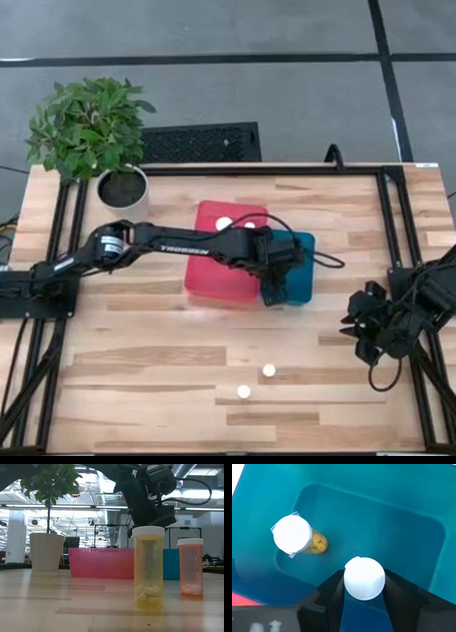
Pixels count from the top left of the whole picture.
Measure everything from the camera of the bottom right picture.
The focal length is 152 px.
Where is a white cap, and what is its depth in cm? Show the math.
Location: (364, 577)
Endpoints: (362, 600), (366, 557)
Span in the image = √((366 - 362)² + (600 - 557)²) = 43 px
True span ≈ 2.8 cm
Distance from the camera = focal length · true span / span in the image = 152 · 2.8 / 43 = 9.9 cm
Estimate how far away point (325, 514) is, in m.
0.17
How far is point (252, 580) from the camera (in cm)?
12.7
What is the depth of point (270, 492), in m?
0.14
